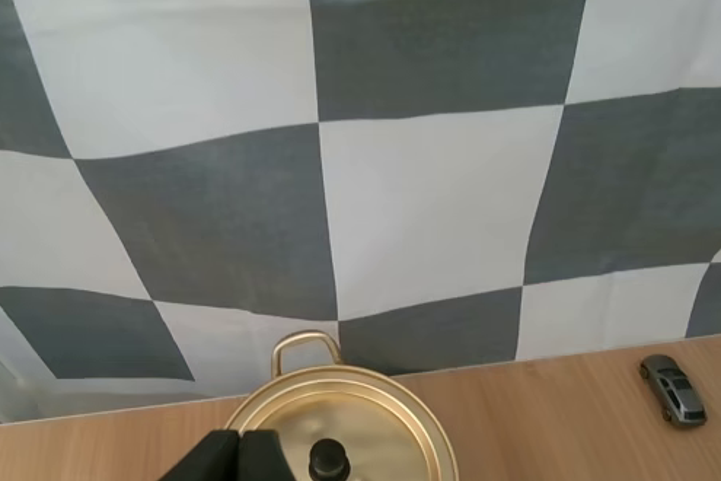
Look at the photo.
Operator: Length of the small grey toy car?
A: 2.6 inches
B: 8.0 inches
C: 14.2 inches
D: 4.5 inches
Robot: A: 2.6 inches
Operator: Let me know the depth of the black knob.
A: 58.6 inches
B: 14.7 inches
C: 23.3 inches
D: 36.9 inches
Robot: B: 14.7 inches
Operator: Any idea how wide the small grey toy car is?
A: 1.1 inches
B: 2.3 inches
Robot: A: 1.1 inches
